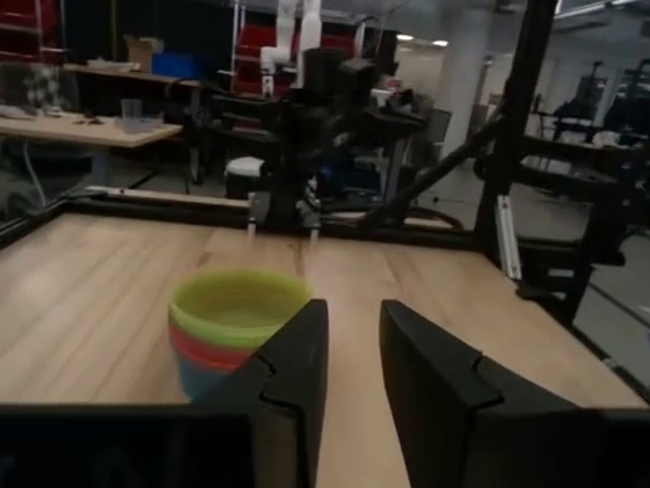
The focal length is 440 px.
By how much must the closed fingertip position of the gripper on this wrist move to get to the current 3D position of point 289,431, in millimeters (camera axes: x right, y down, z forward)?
(-14, 3, -56)

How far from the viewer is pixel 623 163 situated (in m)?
0.788

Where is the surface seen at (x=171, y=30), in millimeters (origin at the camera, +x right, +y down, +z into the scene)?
(-1579, -2188, 4479)

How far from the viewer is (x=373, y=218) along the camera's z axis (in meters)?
0.800

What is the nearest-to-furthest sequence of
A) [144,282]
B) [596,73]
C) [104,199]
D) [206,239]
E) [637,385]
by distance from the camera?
[637,385] < [144,282] < [206,239] < [104,199] < [596,73]

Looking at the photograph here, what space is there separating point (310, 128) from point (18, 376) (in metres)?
0.491

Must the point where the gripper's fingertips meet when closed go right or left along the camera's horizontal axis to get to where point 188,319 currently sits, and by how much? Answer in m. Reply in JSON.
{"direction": "left", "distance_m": 0.102}

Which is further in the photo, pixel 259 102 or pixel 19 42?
pixel 19 42

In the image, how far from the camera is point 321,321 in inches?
3.56

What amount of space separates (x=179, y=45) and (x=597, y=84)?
4663 millimetres

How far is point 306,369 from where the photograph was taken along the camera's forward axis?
70 millimetres

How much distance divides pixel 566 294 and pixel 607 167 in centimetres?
24.6

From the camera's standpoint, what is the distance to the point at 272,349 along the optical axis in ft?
0.254

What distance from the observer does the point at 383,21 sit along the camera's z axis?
4732mm

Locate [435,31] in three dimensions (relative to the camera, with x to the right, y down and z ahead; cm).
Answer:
(125.1, -240.5, 498.6)

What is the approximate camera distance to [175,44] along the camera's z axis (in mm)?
4500

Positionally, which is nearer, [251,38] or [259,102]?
[259,102]

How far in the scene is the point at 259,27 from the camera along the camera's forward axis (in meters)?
4.373

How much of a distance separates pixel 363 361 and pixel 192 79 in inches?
178.43

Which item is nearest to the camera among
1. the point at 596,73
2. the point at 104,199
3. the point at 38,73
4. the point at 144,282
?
the point at 144,282

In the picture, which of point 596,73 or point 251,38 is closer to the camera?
point 251,38

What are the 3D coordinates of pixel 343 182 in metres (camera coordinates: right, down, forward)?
(0.116, -0.395, 2.830)

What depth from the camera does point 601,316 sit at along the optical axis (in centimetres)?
247.7

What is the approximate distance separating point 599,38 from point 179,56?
4.568 m

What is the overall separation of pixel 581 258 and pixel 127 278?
30.70 inches

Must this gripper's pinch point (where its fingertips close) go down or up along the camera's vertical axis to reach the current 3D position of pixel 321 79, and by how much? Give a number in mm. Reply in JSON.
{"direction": "up", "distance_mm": 259}

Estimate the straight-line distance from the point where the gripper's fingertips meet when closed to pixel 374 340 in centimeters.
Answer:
36.6
